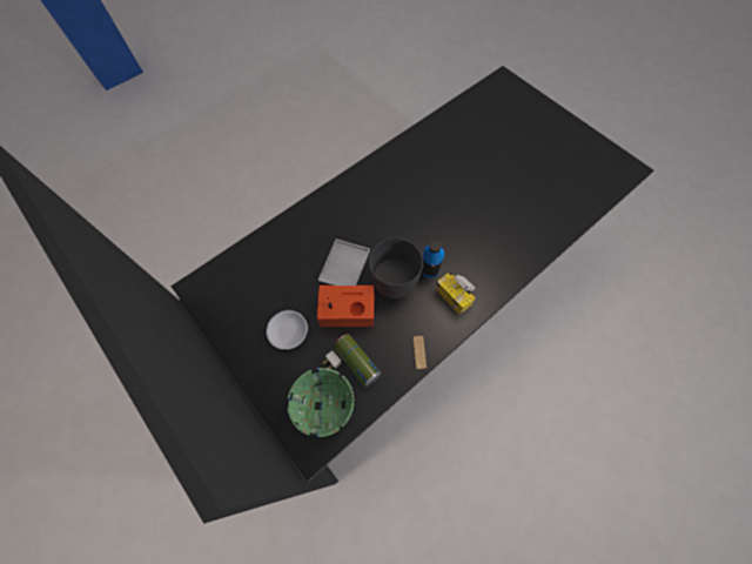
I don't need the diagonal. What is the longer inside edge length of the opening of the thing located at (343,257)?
13.4 cm
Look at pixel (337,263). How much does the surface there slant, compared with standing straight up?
90°
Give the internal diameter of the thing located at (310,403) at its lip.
14.7 cm
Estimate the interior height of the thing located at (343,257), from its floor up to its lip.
1.3 cm
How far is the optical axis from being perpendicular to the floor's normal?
65°
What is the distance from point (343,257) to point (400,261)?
16.4 cm
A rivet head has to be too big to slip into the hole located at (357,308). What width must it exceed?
4.1 cm
